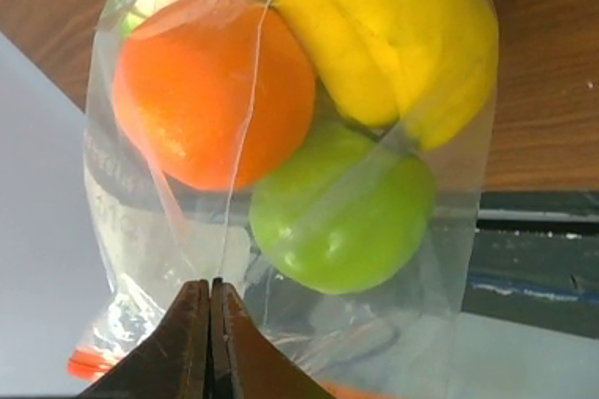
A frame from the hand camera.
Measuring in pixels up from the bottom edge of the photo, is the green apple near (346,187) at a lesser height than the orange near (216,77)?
Yes

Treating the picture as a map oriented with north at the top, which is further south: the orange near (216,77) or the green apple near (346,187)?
The green apple

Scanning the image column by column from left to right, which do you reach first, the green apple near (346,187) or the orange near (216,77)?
The orange

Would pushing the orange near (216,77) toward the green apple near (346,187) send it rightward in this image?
Yes

